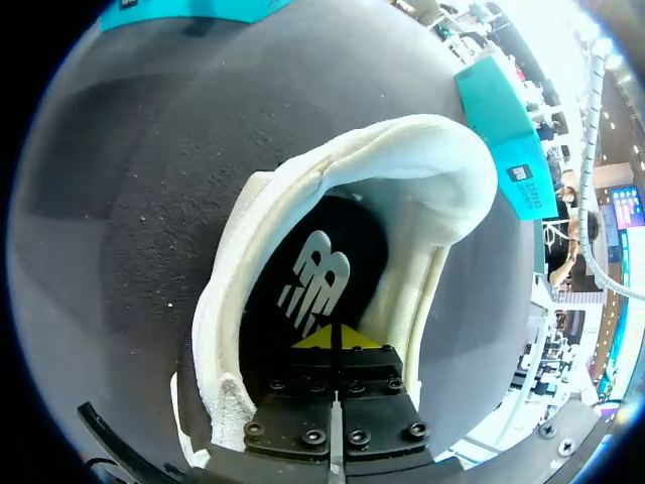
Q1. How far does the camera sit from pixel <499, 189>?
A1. Approximately 14.4 inches

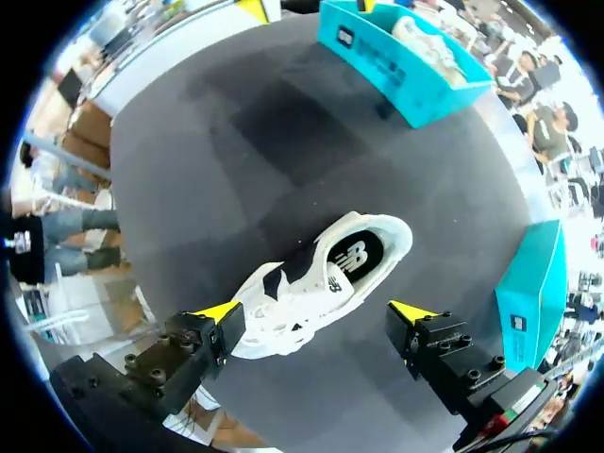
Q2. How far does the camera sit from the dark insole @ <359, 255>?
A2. Approximately 10.0 inches

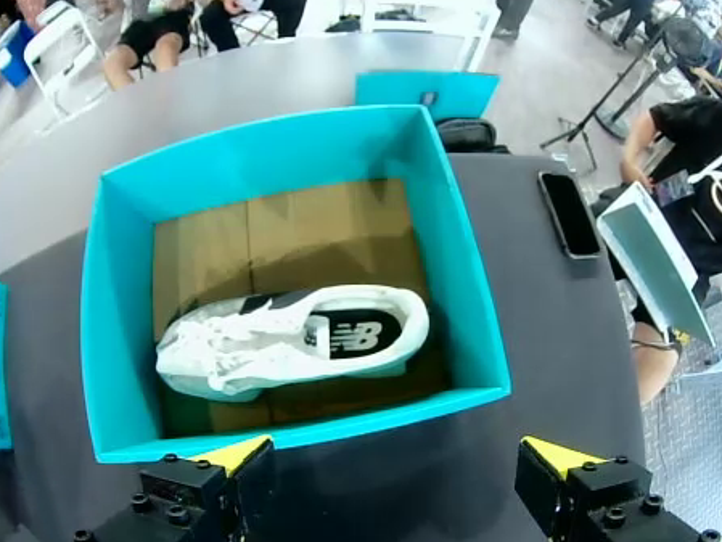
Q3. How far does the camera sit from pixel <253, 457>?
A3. Approximately 3.6 inches

